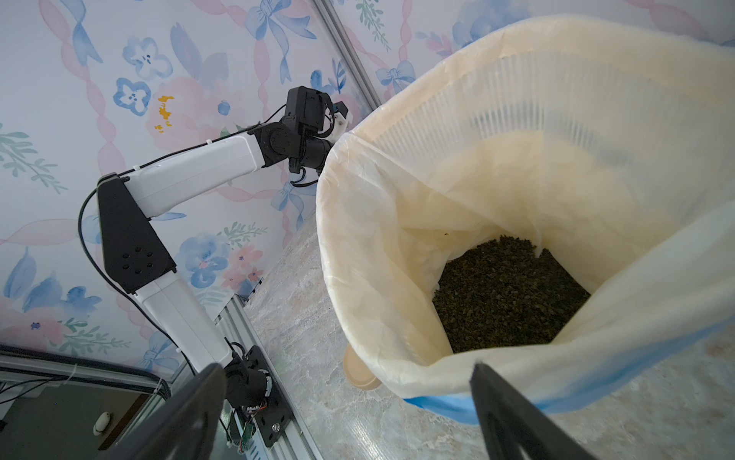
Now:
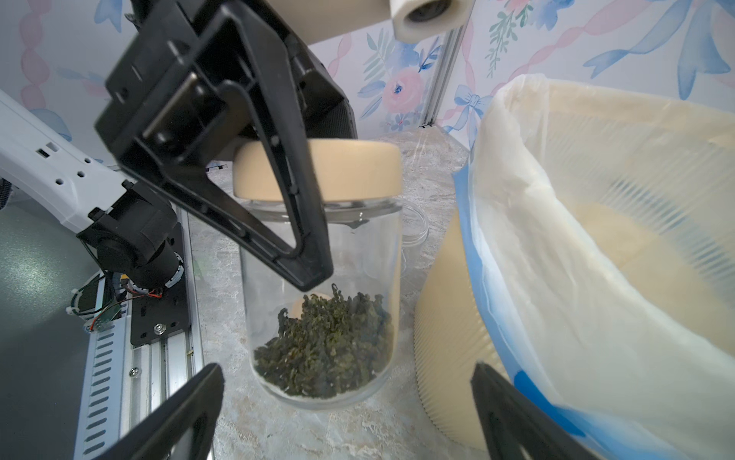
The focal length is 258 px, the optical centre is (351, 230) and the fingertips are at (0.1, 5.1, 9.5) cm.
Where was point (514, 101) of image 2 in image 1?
[340, 164]
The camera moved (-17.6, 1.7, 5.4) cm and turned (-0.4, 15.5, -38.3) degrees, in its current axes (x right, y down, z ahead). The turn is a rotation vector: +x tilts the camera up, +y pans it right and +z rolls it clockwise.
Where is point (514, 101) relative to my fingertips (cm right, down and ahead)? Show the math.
Same point in image 1: (340, 164)
Lens distortion: small
Without the rotation = (340, 164) rotated by (0.4, -15.5, 38.3) degrees = (319, 145)
Shift in x = 319 - 514 = -195 px
Pixels from centre = 319 - 351 = -32 px
Depth = (focal length * move right - pixels from centre * move ahead) / shift = (258 * (-17.6) - (-32) * 5.4) / (-195) = (-4540.8 - (-172.8)) / (-195) = -4368 / (-195) = 22.4 cm
Right of the camera: about 14.2 cm
Down from the camera: about -10.5 cm
From the fingertips = (right, down, depth) - fingertips = (14.2, -10.5, 22.4) - (0.1, 5.1, 9.5) = (14.1, -15.6, 12.9) cm
Would the fingertips close on that exact spot? no
